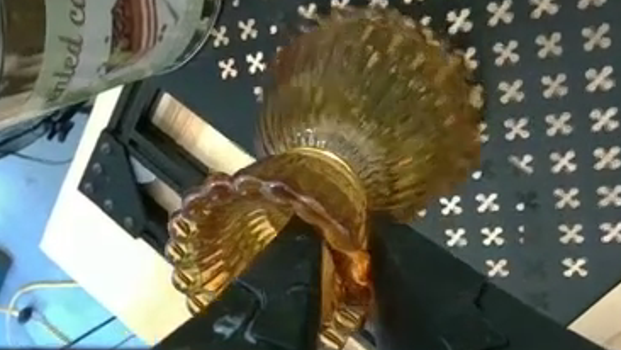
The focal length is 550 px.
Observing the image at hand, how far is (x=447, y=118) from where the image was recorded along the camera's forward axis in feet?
0.448

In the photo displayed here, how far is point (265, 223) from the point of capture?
11.5 centimetres

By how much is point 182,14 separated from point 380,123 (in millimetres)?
72

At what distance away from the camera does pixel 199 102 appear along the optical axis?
20.0 centimetres

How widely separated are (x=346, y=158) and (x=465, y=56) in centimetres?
5.2

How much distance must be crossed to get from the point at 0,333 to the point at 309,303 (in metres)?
2.443

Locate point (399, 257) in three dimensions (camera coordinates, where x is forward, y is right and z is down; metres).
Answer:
(0.084, 0.013, 0.012)

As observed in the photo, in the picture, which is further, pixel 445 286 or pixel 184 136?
pixel 184 136

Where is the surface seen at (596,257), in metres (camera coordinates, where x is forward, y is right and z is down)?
(0.157, 0.080, 0.023)

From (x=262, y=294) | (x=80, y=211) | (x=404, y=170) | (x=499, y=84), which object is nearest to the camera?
(x=262, y=294)

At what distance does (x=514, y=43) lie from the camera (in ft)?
0.470

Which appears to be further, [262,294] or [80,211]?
[80,211]

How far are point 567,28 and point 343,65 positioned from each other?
2.23 inches

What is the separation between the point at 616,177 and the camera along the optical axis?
0.480ft

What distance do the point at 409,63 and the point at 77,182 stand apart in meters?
0.372

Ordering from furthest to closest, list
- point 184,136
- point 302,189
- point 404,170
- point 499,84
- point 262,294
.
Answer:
1. point 184,136
2. point 499,84
3. point 404,170
4. point 302,189
5. point 262,294

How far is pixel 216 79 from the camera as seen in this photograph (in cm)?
19.1

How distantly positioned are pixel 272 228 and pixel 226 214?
11mm

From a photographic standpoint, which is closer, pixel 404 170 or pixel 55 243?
pixel 404 170

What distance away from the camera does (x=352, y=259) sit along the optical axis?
0.100 m

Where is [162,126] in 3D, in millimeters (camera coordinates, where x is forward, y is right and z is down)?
(380, -104, -34)

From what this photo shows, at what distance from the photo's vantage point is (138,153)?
0.391 meters

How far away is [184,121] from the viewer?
37.1 centimetres
